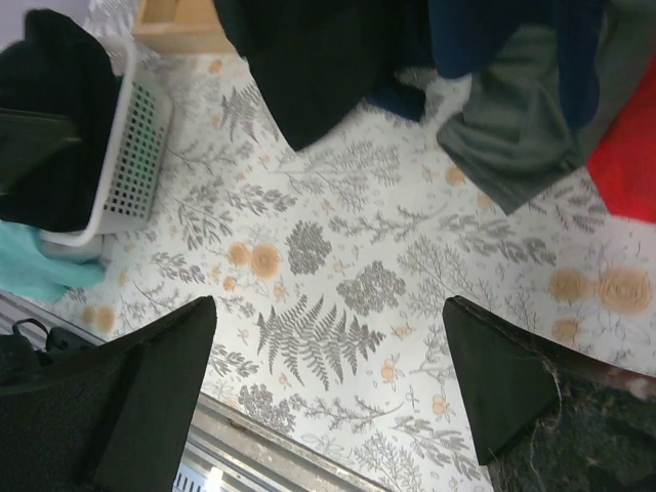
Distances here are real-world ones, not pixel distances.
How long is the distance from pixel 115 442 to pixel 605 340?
374mm

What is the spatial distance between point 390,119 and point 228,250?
254 mm

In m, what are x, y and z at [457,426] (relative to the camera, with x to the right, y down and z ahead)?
(0.118, 0.166, 0.374)

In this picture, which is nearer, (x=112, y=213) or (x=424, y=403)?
(x=424, y=403)

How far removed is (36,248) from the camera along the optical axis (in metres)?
0.497

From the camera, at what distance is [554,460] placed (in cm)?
7.6

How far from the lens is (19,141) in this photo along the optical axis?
0.271 m

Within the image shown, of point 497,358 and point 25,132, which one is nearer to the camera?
point 497,358

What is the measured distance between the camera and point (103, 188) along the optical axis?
1.537ft

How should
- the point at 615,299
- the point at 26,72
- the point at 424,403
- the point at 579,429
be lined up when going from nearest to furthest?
1. the point at 579,429
2. the point at 615,299
3. the point at 424,403
4. the point at 26,72

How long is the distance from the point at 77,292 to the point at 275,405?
397 mm

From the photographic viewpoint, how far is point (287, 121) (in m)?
0.467

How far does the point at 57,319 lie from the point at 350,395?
517 mm

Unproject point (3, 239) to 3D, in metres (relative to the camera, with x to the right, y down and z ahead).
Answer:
(-0.418, -0.014, 0.505)

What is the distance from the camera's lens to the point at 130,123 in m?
0.496

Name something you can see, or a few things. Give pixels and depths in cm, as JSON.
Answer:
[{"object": "grey garment", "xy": [533, 123], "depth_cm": 34.4}, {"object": "floral table", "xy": [410, 236], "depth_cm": 41.5}, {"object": "white basket", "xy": [138, 154], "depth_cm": 52.3}, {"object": "black t-shirt", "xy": [318, 62], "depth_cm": 40.1}, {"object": "navy garment", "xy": [466, 39], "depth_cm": 22.4}]

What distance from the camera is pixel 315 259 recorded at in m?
0.458

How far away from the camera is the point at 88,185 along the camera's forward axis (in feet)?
1.565
